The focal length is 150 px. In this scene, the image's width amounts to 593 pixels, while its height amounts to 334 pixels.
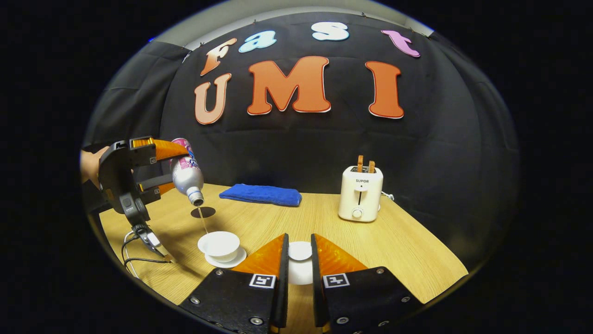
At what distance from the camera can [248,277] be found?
6.5 centimetres

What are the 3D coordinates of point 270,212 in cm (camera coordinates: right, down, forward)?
(-9.8, 17.1, 51.8)

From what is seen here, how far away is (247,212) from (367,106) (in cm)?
64.5

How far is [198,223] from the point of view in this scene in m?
0.377

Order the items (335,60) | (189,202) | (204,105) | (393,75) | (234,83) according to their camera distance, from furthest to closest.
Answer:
(204,105), (234,83), (189,202), (335,60), (393,75)

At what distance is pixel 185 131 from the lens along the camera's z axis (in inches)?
30.75

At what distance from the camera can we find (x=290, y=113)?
59.7 centimetres

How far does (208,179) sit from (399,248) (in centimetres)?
98.3

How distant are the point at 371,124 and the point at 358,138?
84mm

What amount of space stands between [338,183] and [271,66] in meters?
0.708

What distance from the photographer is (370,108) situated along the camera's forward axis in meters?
0.479

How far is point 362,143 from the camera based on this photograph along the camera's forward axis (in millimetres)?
547

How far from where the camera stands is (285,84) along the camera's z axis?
0.557 meters

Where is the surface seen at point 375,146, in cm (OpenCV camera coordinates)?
(31.1, -10.9, 53.4)

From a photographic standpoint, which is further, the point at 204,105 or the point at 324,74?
the point at 204,105

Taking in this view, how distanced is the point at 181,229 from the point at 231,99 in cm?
70.8

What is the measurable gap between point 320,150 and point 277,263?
1.835 ft

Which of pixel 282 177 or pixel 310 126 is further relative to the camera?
pixel 282 177

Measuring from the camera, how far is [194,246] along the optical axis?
26.0cm

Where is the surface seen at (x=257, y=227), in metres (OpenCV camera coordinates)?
(-0.122, 0.192, 0.408)

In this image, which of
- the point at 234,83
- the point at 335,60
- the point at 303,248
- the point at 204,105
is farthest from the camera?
the point at 204,105

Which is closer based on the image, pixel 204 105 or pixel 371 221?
pixel 371 221

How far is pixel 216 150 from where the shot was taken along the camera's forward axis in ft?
2.430
